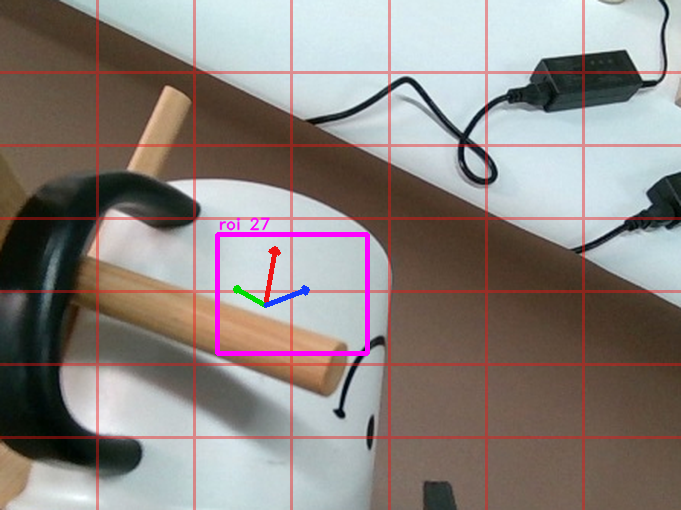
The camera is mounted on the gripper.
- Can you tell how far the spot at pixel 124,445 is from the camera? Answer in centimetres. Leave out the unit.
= 11.4
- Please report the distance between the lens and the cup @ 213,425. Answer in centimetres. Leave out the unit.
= 12.0
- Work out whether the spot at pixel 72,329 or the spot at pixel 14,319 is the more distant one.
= spot at pixel 72,329
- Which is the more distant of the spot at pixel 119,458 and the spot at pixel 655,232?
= spot at pixel 655,232
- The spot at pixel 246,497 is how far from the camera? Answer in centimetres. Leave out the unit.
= 11.9
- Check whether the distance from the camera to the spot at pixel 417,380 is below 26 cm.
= No.
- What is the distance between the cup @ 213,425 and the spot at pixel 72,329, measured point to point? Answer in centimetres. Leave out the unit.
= 3.9
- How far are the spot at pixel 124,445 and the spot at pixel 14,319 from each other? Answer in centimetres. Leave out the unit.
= 3.5
